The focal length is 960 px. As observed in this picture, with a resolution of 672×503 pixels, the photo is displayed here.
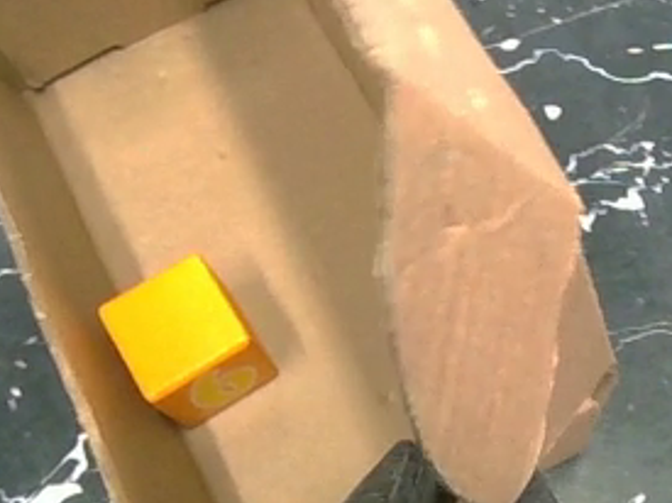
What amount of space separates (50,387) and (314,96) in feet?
0.368

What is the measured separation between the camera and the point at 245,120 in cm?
29.9

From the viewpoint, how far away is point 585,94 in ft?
0.943

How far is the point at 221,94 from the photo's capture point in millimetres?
304

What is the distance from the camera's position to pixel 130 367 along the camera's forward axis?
241mm

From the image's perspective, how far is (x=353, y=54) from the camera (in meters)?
0.295

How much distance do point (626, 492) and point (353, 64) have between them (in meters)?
0.148

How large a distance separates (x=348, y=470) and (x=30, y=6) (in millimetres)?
155

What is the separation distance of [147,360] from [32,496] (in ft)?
0.185

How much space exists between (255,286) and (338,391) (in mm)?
39

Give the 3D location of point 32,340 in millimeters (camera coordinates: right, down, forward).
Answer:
(-82, 25, 282)

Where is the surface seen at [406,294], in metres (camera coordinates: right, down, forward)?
(0.006, 0.004, 0.086)

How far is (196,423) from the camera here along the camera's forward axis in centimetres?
25.9

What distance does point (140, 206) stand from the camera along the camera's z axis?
29.2 cm

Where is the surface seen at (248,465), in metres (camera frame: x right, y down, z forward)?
(-0.023, 0.056, 0.256)

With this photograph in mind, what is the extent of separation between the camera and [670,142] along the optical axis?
277mm

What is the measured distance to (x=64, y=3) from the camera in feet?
0.964
